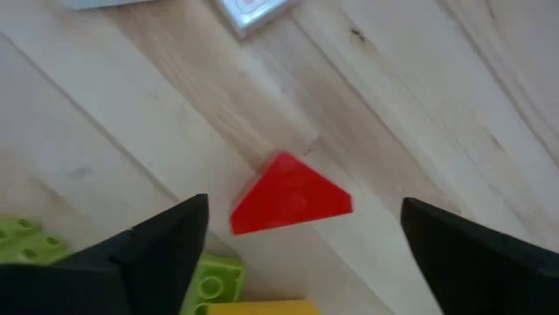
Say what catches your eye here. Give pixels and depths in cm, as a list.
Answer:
- red brick [290, 203]: 14.0 cm

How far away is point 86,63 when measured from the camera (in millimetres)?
153

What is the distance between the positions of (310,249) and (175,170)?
9.6cm

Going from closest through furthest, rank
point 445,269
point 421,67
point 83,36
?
point 445,269
point 83,36
point 421,67

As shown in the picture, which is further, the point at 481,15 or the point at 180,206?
the point at 481,15

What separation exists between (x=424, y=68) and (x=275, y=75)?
0.318ft

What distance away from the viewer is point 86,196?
0.159 meters

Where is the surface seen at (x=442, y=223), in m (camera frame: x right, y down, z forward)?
(0.048, 0.019, 0.083)

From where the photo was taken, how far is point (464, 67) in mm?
185

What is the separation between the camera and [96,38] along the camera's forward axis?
6.02 inches

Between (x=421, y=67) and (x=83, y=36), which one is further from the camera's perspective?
(x=421, y=67)

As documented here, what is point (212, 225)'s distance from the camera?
0.170 m

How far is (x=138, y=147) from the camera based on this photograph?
161 mm

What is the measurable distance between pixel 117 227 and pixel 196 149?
0.064m

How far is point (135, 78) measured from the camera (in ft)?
0.516

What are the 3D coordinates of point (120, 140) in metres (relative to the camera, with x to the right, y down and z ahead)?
(-0.090, -0.010, 0.159)

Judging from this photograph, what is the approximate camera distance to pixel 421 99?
0.599 ft

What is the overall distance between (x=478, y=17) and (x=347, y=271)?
0.186 metres
